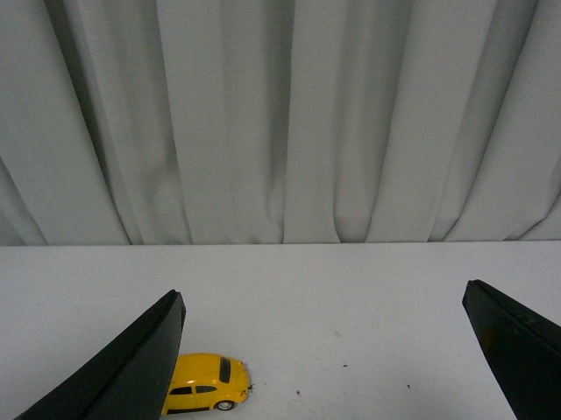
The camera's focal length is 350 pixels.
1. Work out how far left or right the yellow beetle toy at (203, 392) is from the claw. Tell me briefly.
Roughly 79 millimetres to the left.
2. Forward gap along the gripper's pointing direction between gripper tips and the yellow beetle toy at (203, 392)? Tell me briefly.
Approximately 117 millimetres.
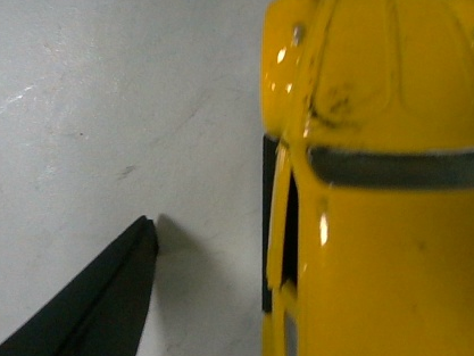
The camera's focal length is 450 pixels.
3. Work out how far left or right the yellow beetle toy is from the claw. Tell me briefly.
Roughly 12 millimetres to the right.
